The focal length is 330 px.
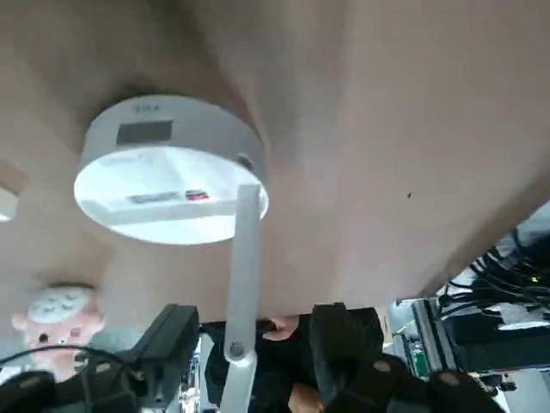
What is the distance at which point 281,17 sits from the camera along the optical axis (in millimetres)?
148

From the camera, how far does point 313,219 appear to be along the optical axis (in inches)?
12.57

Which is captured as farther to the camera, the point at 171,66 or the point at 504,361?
the point at 504,361

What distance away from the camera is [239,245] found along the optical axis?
0.582 ft

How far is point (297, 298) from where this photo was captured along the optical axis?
22.53 inches

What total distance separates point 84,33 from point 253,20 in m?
0.076

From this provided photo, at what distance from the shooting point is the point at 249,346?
0.501 ft

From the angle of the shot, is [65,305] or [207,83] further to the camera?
[65,305]

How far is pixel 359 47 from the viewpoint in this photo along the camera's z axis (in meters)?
0.164

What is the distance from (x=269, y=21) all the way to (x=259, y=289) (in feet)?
1.357

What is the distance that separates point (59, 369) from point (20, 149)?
31.0 cm

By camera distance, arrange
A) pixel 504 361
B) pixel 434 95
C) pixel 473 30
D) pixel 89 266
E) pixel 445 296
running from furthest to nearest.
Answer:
pixel 504 361
pixel 445 296
pixel 89 266
pixel 434 95
pixel 473 30

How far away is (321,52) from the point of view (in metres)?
0.165

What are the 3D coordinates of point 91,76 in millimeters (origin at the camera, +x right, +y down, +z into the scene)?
(-94, -67, 166)

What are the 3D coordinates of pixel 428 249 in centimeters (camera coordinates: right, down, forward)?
(19.0, 5.0, 41.7)

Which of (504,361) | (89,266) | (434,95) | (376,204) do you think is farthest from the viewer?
(504,361)

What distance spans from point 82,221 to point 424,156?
0.945 feet

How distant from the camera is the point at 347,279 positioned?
498 millimetres

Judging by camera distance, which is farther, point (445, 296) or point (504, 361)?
point (504, 361)

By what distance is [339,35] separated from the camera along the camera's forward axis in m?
0.158

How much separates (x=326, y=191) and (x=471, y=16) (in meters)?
0.153

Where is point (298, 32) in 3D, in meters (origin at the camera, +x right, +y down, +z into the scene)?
(0.010, -0.083, 0.155)

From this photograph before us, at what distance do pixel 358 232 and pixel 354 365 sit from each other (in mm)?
260
